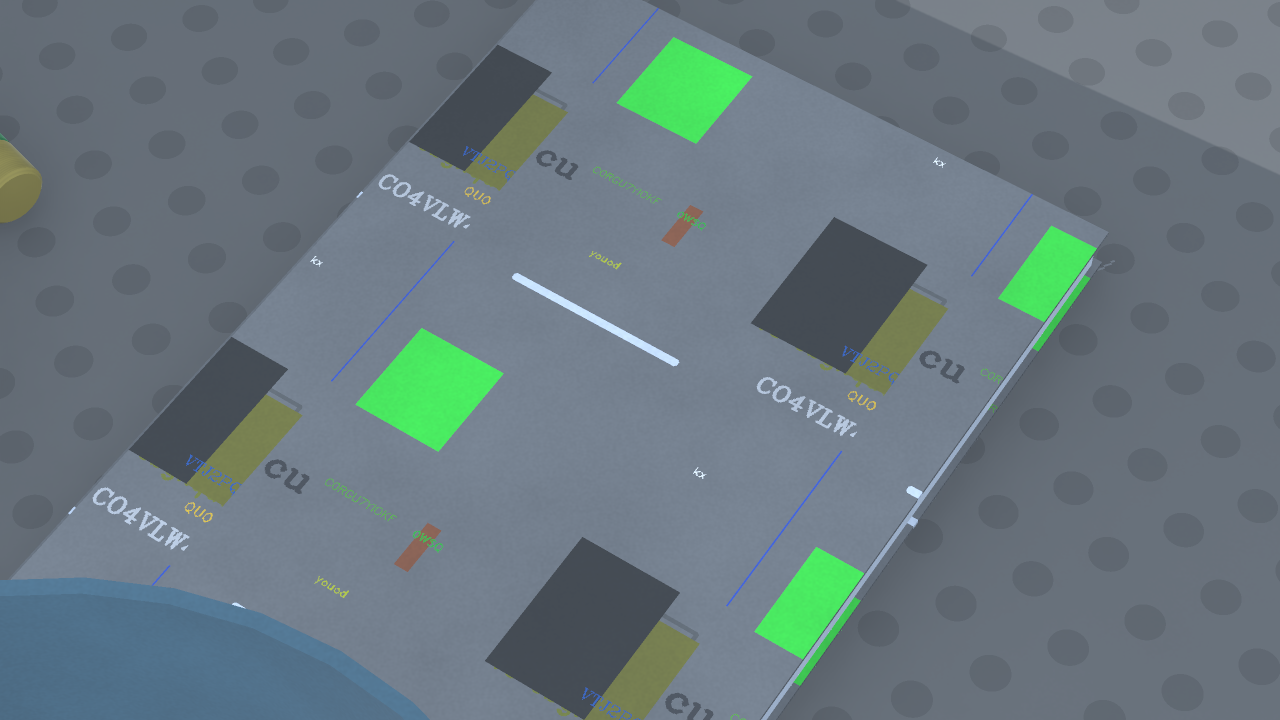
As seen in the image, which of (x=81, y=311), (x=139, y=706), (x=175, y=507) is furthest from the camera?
(x=81, y=311)

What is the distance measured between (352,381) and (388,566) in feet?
0.146

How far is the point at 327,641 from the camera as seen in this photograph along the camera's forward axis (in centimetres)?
55.8

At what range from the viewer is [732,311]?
603 millimetres

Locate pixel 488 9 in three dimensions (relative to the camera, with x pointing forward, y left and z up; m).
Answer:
(0.665, 0.034, 0.080)

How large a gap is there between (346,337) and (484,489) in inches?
1.85

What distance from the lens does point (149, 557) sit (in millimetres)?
568

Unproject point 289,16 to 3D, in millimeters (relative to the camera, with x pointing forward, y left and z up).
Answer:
(664, 80, 78)

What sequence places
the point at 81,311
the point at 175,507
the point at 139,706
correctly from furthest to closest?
the point at 81,311 > the point at 175,507 > the point at 139,706

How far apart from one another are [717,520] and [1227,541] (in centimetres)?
10.3

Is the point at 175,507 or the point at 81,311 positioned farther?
the point at 81,311

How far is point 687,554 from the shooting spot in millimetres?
569

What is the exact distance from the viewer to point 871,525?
0.573 m

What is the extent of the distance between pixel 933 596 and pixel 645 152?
0.388 feet

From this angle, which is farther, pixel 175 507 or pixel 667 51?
pixel 667 51

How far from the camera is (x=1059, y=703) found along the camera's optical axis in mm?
564

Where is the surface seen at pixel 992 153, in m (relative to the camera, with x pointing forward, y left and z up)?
(0.642, -0.077, 0.045)

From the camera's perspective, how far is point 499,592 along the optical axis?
1.850 ft

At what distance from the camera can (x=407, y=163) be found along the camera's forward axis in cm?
62.5

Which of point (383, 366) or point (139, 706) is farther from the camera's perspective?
point (383, 366)

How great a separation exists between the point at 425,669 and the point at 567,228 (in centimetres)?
10.8

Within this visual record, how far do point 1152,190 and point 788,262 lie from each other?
0.086 meters

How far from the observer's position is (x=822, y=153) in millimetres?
627
